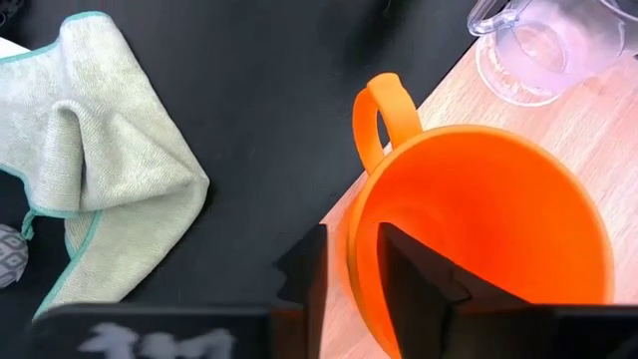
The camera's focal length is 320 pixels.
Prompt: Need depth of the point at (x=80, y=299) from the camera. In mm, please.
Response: Roughly 282 millimetres from the viewpoint.

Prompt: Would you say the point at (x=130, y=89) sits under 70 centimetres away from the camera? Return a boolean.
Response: true

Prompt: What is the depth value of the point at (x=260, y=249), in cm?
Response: Looks like 32.6 centimetres.

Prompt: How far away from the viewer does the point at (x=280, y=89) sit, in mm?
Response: It's about 359 millimetres away.

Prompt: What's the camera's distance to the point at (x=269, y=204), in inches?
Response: The point at (x=269, y=204) sits about 13.2 inches away.

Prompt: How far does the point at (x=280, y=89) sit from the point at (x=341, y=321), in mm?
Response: Looks like 260 millimetres.

